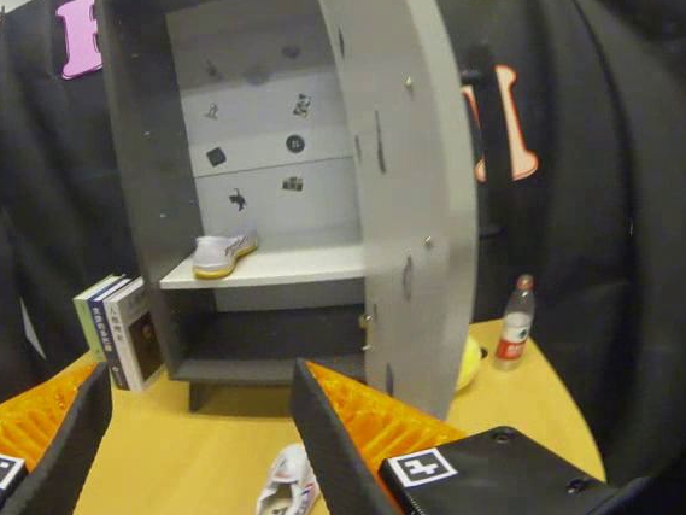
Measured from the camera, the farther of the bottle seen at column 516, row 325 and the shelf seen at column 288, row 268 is the bottle.
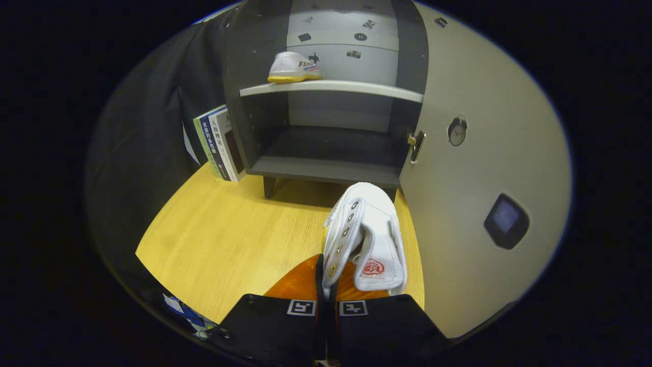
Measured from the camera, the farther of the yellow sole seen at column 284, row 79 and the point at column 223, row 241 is the point at column 223, row 241.
